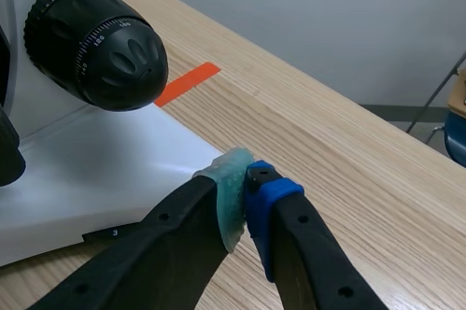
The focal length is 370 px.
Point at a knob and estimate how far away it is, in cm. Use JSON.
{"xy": [88, 39], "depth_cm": 16.2}
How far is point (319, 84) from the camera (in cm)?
39.4
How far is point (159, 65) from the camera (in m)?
0.178
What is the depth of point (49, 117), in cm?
21.4
